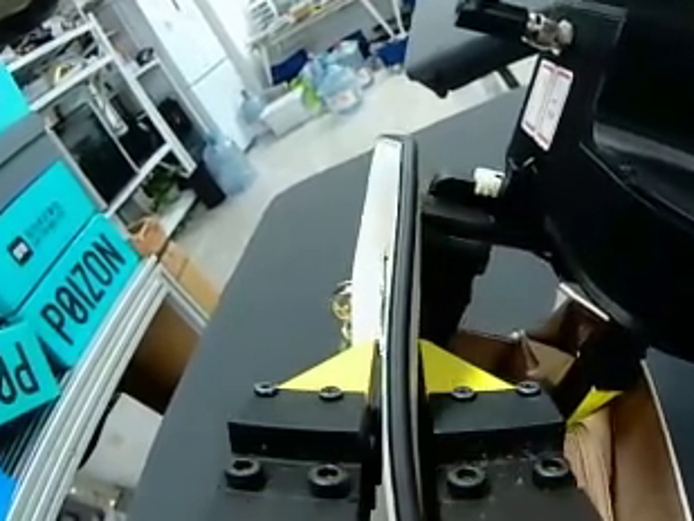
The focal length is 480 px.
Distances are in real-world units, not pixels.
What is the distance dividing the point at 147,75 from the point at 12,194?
11.423 feet

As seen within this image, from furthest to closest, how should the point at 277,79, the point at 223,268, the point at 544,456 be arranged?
the point at 277,79 > the point at 223,268 > the point at 544,456

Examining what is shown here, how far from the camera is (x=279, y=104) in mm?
4168

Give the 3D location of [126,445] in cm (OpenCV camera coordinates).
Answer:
(-59.8, 52.2, 112.9)

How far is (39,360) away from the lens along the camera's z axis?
2.377ft

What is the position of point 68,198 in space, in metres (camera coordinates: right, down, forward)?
(-0.627, -0.109, 0.930)

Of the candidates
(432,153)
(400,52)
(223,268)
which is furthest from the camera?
(400,52)

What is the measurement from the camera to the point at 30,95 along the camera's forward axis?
2.611m

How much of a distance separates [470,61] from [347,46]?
332.0cm

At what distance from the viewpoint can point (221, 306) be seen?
65.8 centimetres

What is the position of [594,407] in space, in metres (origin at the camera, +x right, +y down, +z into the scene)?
(0.120, 0.079, 0.210)

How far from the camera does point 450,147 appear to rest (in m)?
0.642

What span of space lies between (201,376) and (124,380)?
2.427 feet

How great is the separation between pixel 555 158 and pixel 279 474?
104 mm

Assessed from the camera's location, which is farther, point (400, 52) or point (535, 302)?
point (400, 52)

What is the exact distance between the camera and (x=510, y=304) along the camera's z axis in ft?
1.256

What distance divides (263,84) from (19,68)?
271.8cm

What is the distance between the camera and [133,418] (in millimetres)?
1158

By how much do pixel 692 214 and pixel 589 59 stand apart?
0.169ft

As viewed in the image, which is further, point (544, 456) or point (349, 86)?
point (349, 86)

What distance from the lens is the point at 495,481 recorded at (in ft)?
0.237

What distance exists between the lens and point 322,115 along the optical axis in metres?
4.051

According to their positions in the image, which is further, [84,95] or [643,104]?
[84,95]
